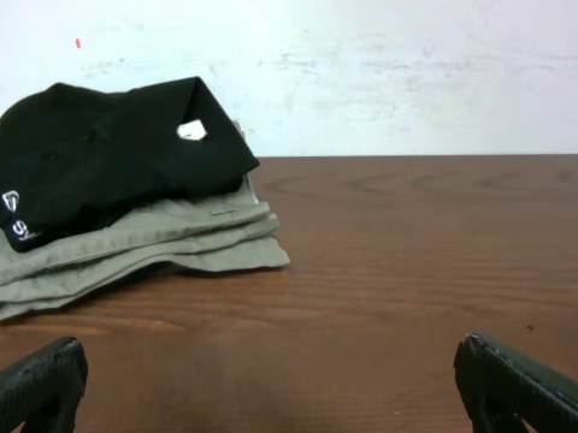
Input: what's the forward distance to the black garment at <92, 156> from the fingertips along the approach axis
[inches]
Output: The black garment at <92, 156> is 9.9 in ahead.
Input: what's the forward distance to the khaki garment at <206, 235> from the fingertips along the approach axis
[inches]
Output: The khaki garment at <206, 235> is 9.5 in ahead.
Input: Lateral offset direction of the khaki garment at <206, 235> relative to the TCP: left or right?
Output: I'd say left.
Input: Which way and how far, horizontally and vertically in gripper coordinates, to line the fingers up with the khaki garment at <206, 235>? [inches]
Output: In the gripper's frame, pointing the fingers straight at the khaki garment at <206, 235> calls for a shift of 2.4 in to the left and 3.9 in down.
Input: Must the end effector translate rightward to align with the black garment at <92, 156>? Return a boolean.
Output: False
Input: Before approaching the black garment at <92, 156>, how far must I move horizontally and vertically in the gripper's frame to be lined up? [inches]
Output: It's 6.1 in to the left and 1.1 in down.
